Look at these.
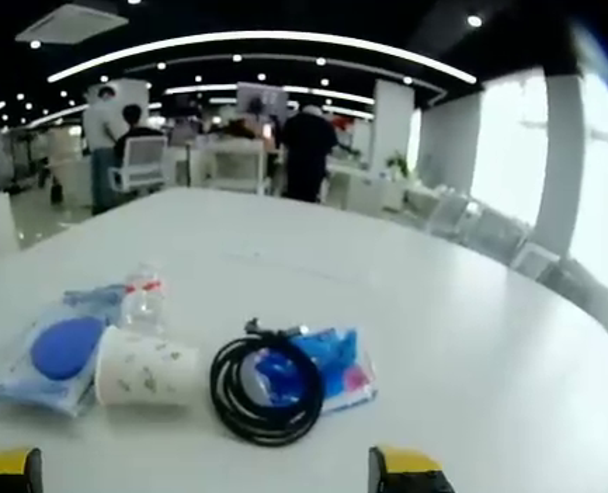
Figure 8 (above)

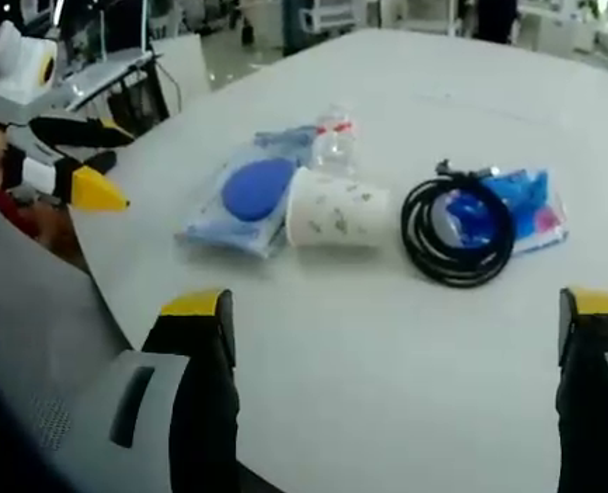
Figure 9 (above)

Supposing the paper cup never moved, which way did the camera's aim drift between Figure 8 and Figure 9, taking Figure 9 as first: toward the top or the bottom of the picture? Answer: the top
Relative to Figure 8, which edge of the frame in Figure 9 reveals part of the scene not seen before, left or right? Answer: left
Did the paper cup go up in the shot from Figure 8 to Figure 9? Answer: yes
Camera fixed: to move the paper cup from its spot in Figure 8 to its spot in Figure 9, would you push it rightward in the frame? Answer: yes
